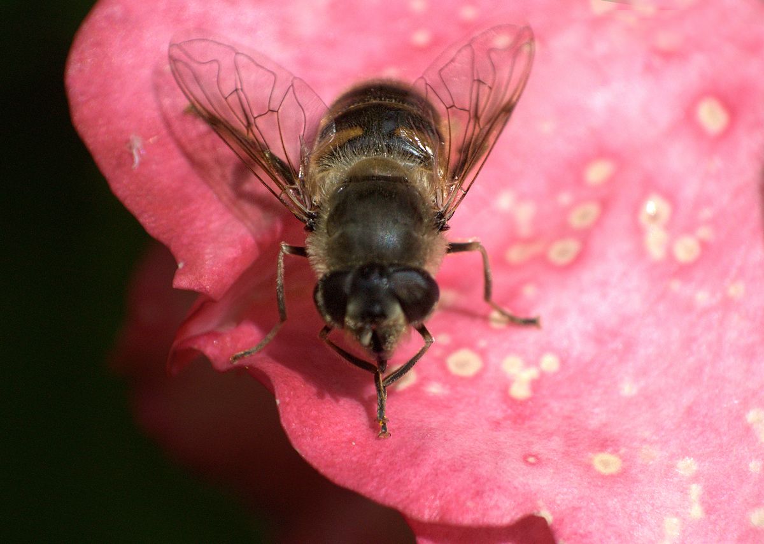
the bee-like fly camera depth = 5.5 cm
